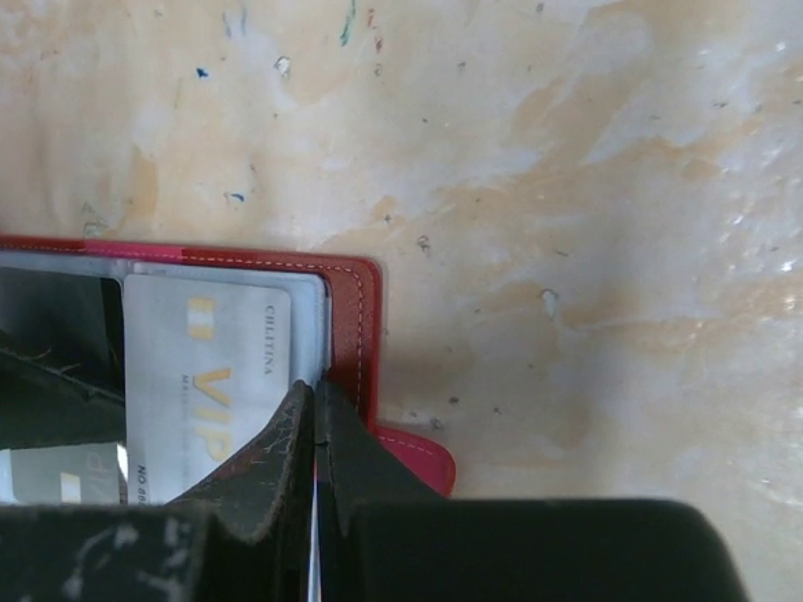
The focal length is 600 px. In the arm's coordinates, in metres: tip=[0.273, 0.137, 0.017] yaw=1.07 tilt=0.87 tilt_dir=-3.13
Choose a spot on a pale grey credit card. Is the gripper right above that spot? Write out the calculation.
Pale grey credit card: pixel (207, 329)
Spot straight below the gripper: (332, 385)
Error right in the picture ≈ -0.032 m
Error up in the picture ≈ 0.013 m
Picture right, in the arm's axes = (cos(yaw), sin(yaw)) = (cos(1.07), sin(1.07)) = (0.480, 0.877)
Picture up, in the arm's axes = (-sin(yaw), cos(yaw)) = (-0.877, 0.480)
Move = error right · picture right + error up · picture up = -0.032 · (0.480, 0.877) + 0.013 · (-0.877, 0.480) = (-0.027, -0.022) m
Target = tip + move = (0.273, 0.137) + (-0.027, -0.022) = (0.246, 0.115) m
Distance to move = √((-0.027)² + (-0.022)²) = 0.035 m
Lined up (within 0.02 m)? 0.035 ≥ 0.02, so no
